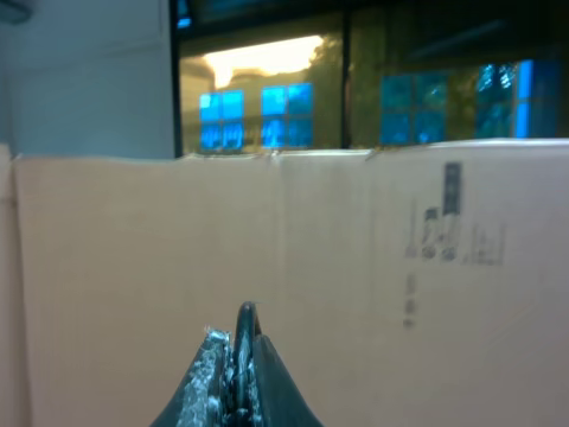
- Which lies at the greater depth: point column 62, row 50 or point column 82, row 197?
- point column 62, row 50
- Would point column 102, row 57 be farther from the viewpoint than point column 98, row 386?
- yes
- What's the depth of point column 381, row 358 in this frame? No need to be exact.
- 57 cm
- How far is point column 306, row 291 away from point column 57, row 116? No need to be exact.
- 104 cm
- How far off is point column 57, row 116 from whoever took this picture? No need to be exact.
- 117 cm
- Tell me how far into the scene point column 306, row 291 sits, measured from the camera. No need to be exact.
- 61 cm
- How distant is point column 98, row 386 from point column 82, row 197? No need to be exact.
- 41 cm
